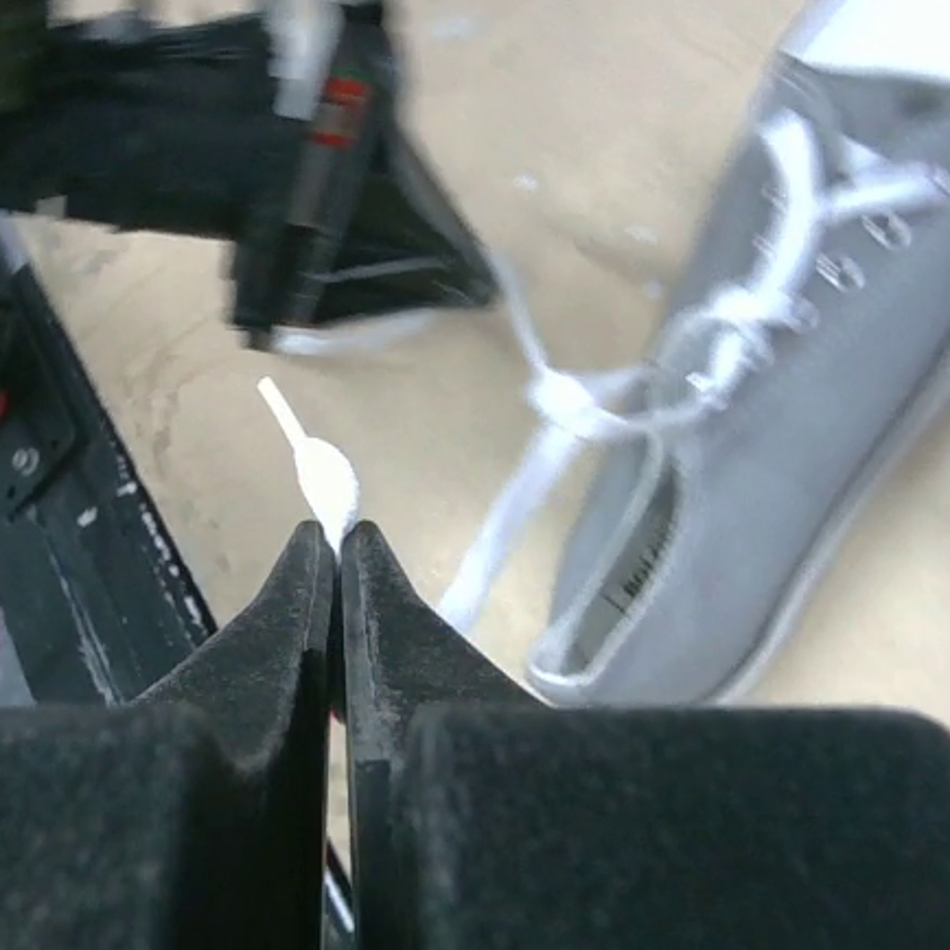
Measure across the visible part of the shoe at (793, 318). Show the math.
Physical size ≈ 8.1 cm
Edges: (692, 259), (943, 406)
Apparent size = √((943 − 692)² + (406 − 259)²) = 291 px
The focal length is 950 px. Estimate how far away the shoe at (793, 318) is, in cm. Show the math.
Depth = focal length × physical size ÷ apparent size = 950 × 8.1 ÷ 291 = 26.4 cm
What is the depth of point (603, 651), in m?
0.263
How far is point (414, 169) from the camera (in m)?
0.285
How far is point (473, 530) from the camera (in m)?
0.360
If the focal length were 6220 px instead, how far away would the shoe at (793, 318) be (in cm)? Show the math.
Depth = focal length × physical size ÷ apparent size = 6220 × 8.1 ÷ 291 = 173.1 cm
